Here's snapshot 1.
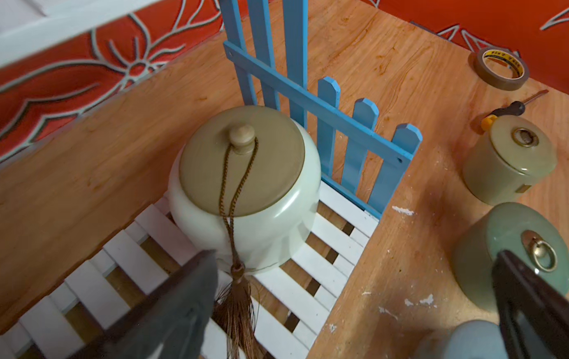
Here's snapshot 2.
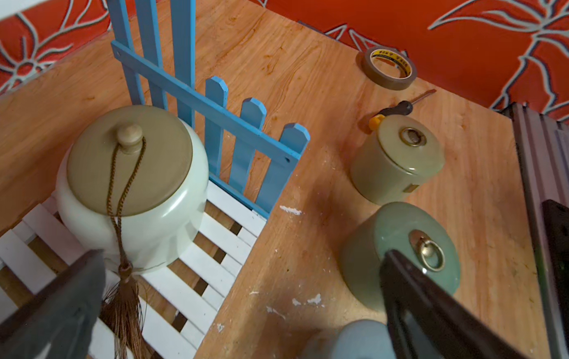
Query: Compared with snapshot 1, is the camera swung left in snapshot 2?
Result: no
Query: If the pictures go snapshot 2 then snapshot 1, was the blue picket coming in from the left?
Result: yes
